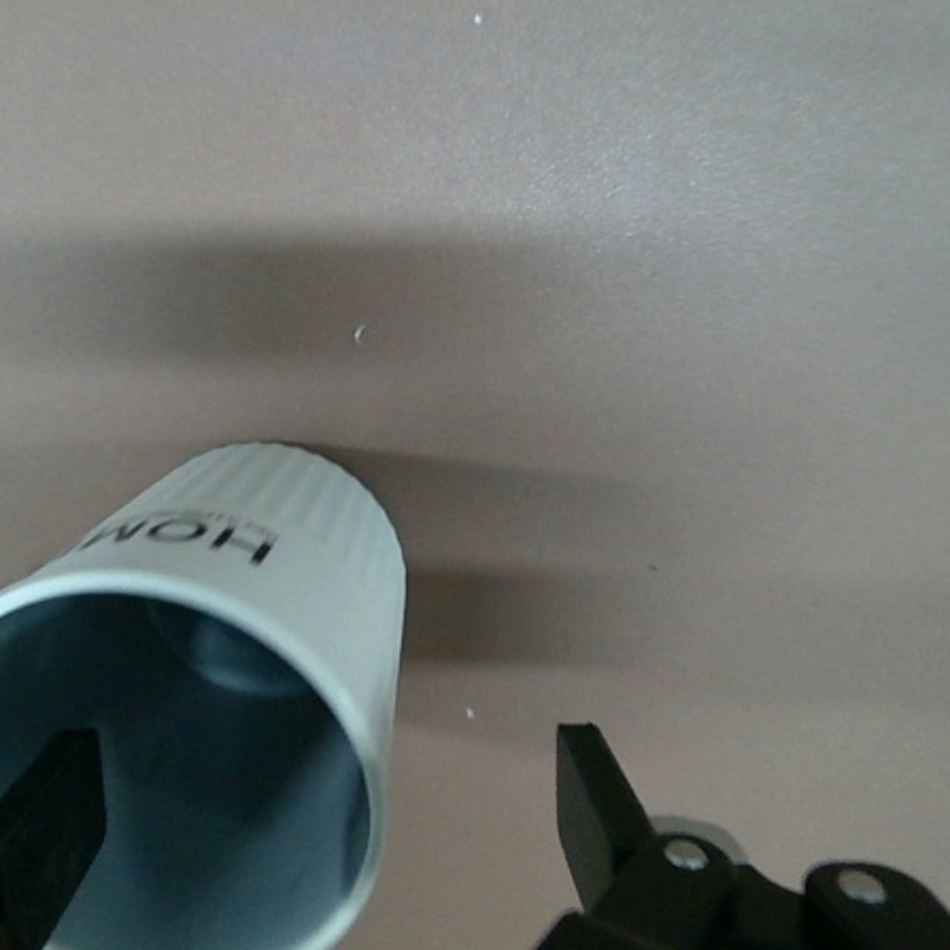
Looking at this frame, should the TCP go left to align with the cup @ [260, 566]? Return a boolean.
true
